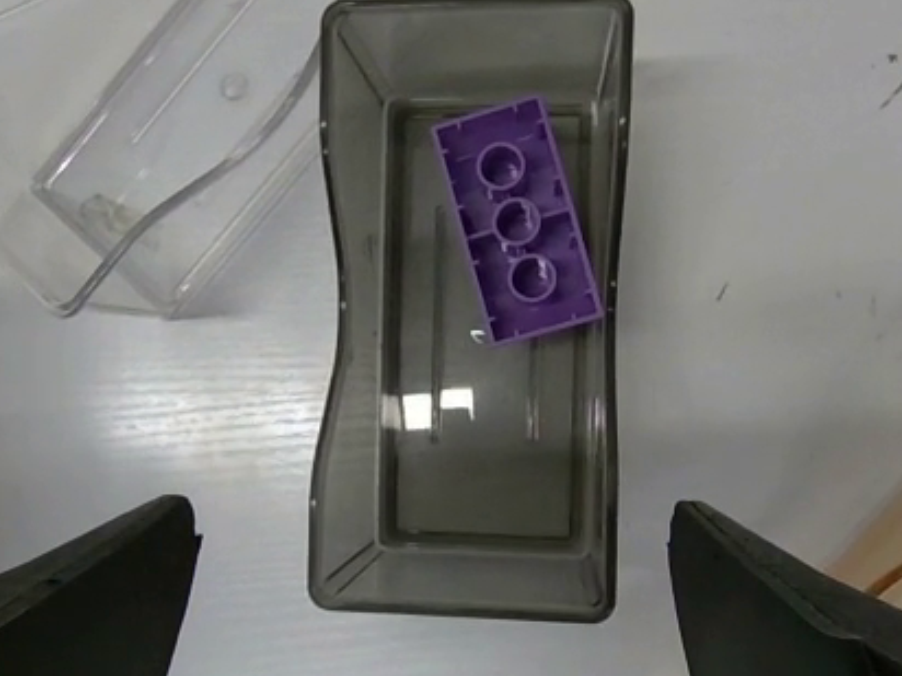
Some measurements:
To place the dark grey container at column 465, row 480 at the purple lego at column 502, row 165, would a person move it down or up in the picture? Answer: up
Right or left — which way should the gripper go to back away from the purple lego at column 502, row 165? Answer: left
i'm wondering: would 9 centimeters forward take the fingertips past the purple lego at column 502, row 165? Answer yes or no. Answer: No
